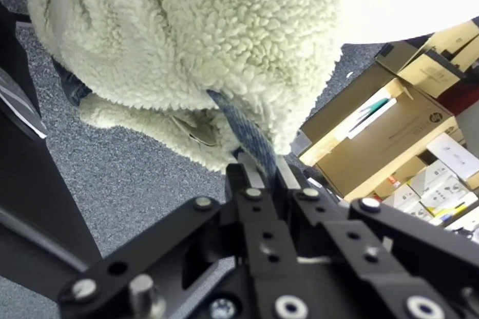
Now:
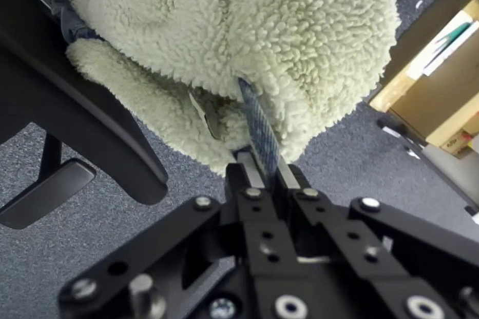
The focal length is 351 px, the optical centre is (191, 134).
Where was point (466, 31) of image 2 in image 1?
[384, 105]
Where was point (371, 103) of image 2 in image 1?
[301, 157]
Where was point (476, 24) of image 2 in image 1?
[393, 100]
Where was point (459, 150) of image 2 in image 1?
hidden
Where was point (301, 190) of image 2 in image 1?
on the gripper
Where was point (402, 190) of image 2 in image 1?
hidden
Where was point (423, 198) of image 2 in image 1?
hidden
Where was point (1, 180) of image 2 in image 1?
out of view
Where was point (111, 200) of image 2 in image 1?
hidden
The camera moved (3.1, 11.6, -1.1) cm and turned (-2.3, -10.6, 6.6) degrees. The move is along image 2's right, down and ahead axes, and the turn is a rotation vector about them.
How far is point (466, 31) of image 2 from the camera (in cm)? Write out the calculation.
Match in image 1: (384, 105)
Lens distortion: small
Corrected for the turn = (384, 105) rotated by (2.3, 10.6, -6.6) degrees = (474, 57)
Parallax in y = 57 - 31 = 26 px
Pixels from centre = 57 - 134 = -77 px
Depth = (focal length · move down - pixels from centre · move ahead) / parallax = (351 · 11.6 - (-77) · (-1.1)) / 26 = (4071.6 - 84.7) / 26 = 3986.9 / 26 = 153.3 cm
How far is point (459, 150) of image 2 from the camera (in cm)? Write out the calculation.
Match in image 1: hidden, so can't triangulate
Depth by eye ≈ 172.7 cm
